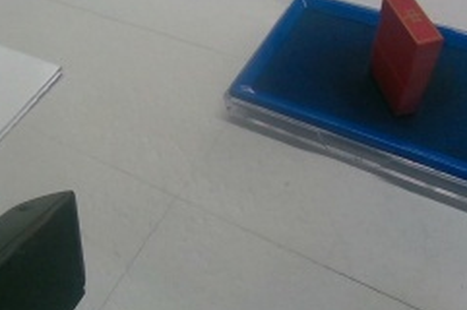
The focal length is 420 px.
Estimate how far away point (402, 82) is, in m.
0.18
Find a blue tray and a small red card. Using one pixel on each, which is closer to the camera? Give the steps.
Blue tray: pixel (305, 80), depth ≈ 20.9 cm
Small red card: pixel (407, 43), depth ≈ 16.3 cm
Depths: 16.3 < 20.9
Closer to the camera: small red card
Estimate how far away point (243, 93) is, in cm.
20.5
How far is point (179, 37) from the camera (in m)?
0.26
